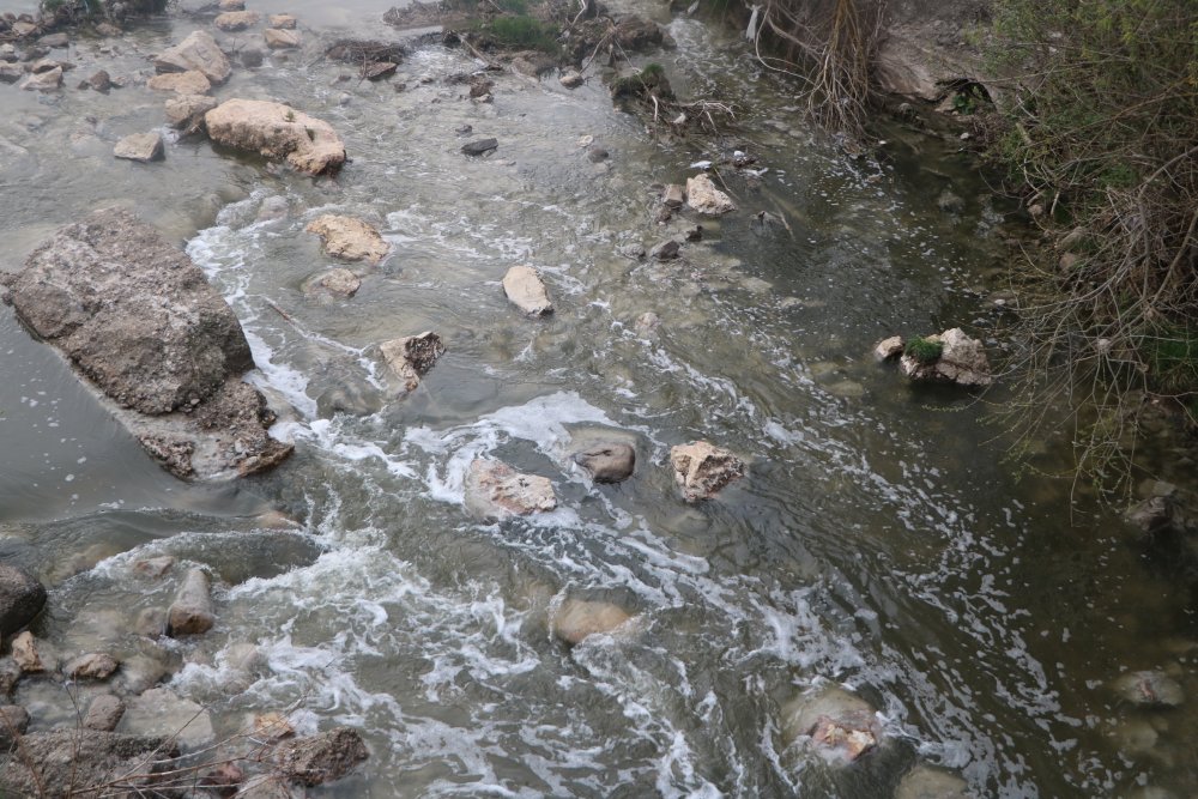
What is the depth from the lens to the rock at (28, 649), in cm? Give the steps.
Edge pixels: (23, 630), (38, 673)
Physical span across the line of sight ≈ 28.8 cm
Apparent span = √((38 - 23)² + (673 - 630)²) = 46 px
Focal length ≈ 860 px
Distance = focal length × physical span / apparent span = 860 × 28.8 / 46 = 538.4 cm
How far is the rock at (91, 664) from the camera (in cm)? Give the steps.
Edge pixels: (63, 669), (118, 668)
Physical span across the line of sight ≈ 35.5 cm
Apparent span = √((118 - 63)² + (669 - 668)²) = 55 px
Distance = focal length × physical span / apparent span = 860 × 35.5 / 55 = 555.1 cm
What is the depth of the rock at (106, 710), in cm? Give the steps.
Edge pixels: (83, 713), (123, 712)
Physical span across the line of sight ≈ 24.6 cm
Apparent span = √((123 - 83)² + (713 - 712)²) = 40 px
Distance = focal length × physical span / apparent span = 860 × 24.6 / 40 = 528.9 cm
